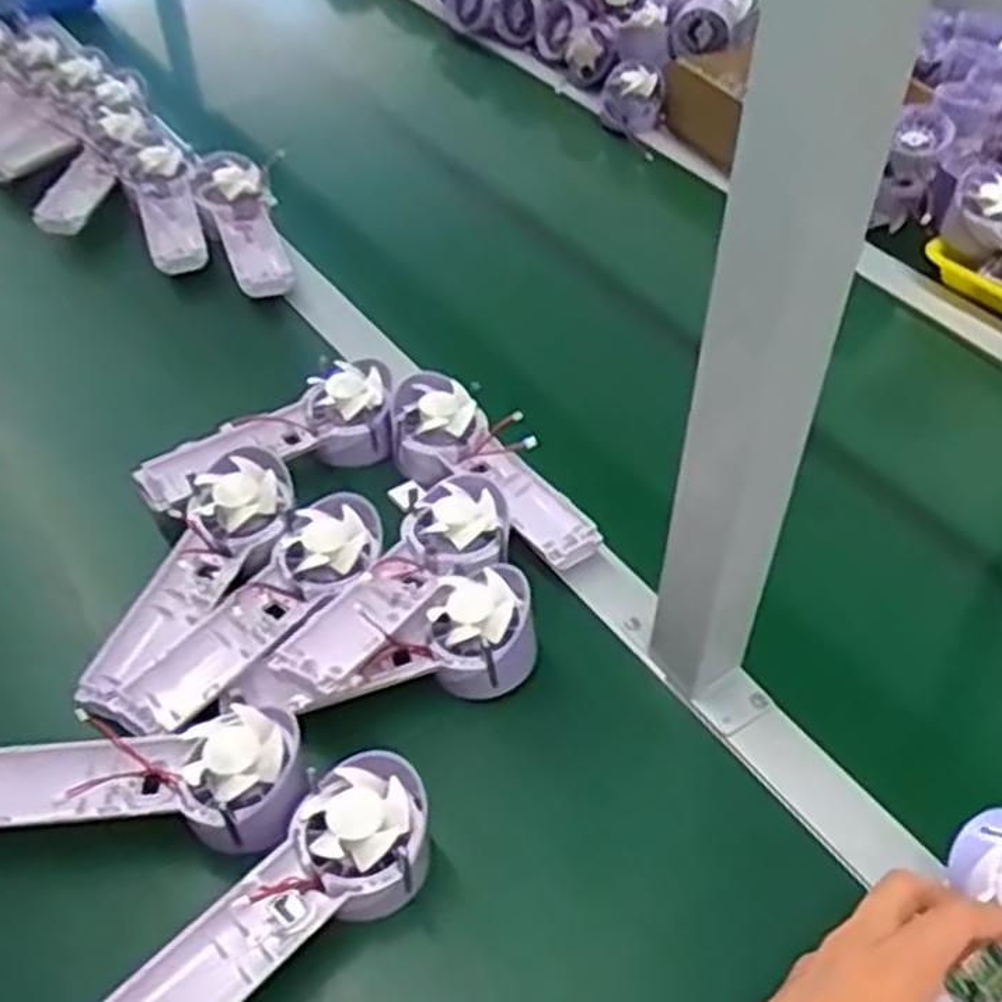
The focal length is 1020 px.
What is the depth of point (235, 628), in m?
0.553
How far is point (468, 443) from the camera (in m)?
0.639
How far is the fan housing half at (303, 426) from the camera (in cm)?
67.2
